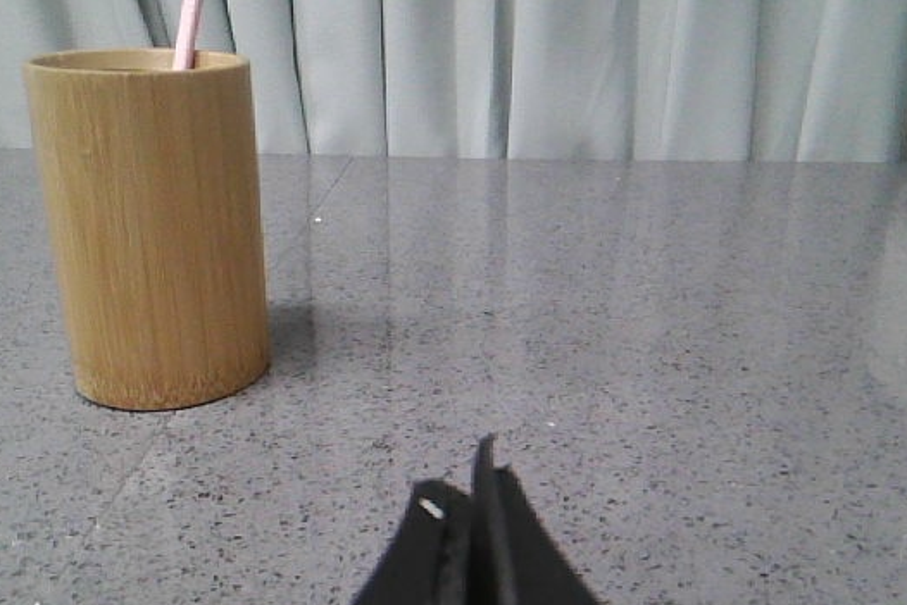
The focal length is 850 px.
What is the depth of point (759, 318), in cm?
43.1
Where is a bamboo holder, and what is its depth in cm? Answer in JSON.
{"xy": [143, 143], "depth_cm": 29.8}
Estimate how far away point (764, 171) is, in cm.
72.3
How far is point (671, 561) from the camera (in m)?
0.26
